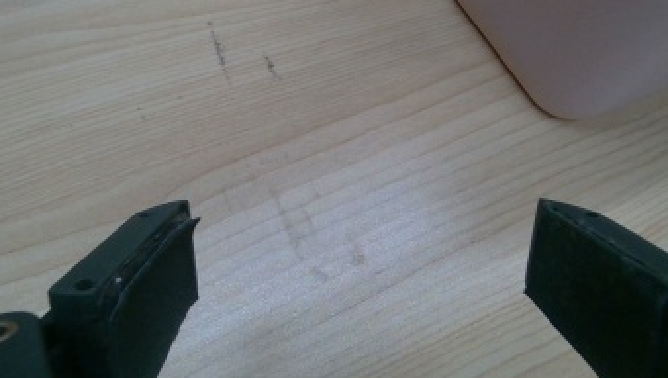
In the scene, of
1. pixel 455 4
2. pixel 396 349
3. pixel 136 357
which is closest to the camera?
pixel 136 357

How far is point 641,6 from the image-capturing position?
14.5 centimetres

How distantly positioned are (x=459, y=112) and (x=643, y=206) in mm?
86

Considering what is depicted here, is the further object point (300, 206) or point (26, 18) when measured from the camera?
point (26, 18)

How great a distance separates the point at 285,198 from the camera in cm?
17.9

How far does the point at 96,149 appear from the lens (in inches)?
7.27

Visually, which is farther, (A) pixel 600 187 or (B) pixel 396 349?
(A) pixel 600 187

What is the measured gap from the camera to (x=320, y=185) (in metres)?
0.182

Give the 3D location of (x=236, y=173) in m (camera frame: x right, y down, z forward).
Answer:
(-0.042, -0.007, 0.183)

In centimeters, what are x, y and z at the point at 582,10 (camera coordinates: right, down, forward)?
(9.1, -6.6, 16.1)

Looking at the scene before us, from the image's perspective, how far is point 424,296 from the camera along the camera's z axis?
16.5cm

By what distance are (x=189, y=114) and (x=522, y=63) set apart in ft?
0.507

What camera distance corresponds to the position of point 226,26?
215 mm

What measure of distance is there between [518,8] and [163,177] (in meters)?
0.170

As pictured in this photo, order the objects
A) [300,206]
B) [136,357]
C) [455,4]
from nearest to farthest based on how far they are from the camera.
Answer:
[136,357] < [300,206] < [455,4]

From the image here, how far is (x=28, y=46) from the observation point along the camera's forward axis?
0.206 metres

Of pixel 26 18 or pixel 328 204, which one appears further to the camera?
pixel 26 18

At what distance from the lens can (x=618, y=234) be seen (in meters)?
0.080

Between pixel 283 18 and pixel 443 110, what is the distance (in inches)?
3.71

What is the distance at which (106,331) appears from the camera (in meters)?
0.062

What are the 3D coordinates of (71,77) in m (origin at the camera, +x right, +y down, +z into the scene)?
(-0.126, -0.054, 0.199)

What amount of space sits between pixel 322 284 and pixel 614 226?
0.344ft
